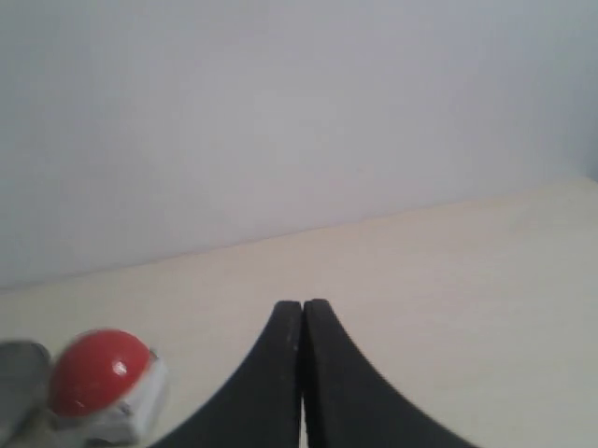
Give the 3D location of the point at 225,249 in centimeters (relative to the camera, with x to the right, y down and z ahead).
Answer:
(-11.0, 6.5, 70.5)

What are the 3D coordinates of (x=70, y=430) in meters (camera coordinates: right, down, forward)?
(-0.194, 0.191, 0.398)

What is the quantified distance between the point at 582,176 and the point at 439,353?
0.440 metres

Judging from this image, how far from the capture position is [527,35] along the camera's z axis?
0.598 m

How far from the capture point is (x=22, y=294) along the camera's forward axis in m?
0.701

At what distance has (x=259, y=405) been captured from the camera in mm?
72

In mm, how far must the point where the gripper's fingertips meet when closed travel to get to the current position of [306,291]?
440

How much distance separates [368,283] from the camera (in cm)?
54.3

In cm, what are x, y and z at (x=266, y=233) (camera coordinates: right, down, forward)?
(-4.7, 4.0, 70.6)

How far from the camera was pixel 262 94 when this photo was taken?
24.12 inches

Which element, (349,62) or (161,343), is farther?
(349,62)

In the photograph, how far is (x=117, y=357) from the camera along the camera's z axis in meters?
0.406

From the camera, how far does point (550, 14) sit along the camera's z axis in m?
0.587

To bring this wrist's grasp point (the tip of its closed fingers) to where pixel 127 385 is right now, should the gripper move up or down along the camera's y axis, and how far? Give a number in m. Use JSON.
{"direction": "down", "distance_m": 0.120}

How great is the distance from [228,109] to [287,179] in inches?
5.10

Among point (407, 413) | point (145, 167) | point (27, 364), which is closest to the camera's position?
point (407, 413)

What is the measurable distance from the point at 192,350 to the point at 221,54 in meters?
0.360

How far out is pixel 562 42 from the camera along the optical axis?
1.981 feet

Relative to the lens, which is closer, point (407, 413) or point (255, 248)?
point (407, 413)

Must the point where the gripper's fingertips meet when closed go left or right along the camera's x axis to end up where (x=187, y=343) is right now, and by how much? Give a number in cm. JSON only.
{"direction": "left", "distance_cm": 12.3}

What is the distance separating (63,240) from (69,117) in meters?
0.193

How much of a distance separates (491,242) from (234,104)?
0.375 meters

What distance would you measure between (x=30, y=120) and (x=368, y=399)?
667 millimetres

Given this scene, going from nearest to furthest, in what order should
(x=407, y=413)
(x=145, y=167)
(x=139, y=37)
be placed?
(x=407, y=413) → (x=139, y=37) → (x=145, y=167)

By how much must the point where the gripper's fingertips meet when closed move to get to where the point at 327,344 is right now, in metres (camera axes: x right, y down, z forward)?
(0.004, -0.006, -0.028)

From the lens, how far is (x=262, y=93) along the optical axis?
612mm
